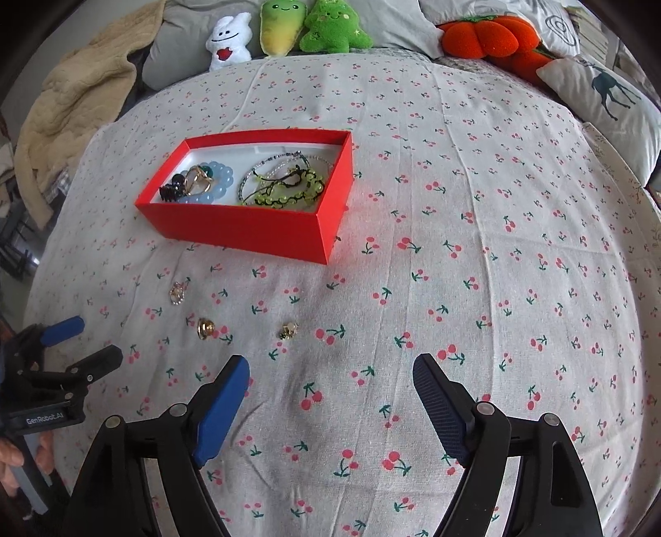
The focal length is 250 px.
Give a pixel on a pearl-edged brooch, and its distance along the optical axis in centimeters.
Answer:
(177, 293), 18.3 centimeters

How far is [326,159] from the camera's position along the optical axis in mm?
175

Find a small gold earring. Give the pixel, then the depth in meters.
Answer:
(289, 329), 0.163 meters

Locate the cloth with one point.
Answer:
(496, 247)

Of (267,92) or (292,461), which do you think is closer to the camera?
(292,461)

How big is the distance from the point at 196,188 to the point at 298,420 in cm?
19.3

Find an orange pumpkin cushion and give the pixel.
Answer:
(483, 35)

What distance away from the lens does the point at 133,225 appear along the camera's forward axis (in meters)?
0.22

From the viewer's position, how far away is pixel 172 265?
0.643 ft

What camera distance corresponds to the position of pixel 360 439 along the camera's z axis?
0.13 meters

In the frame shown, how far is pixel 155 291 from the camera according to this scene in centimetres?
18.6

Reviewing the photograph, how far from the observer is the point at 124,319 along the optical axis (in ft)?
0.57

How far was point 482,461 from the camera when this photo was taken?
0.05 meters

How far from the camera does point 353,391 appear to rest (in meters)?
0.14

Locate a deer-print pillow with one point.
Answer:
[612,95]

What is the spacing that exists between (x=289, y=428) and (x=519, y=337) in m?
0.17

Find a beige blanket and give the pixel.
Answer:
(70, 103)

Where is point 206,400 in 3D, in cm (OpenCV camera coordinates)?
(-4.5, 3.9, 7.8)

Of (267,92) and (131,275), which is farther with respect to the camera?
(267,92)

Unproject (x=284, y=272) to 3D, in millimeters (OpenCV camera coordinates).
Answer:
(-35, -13, 184)

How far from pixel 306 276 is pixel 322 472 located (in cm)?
13.0

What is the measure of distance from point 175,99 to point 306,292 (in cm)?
48.9

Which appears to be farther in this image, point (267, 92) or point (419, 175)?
point (267, 92)
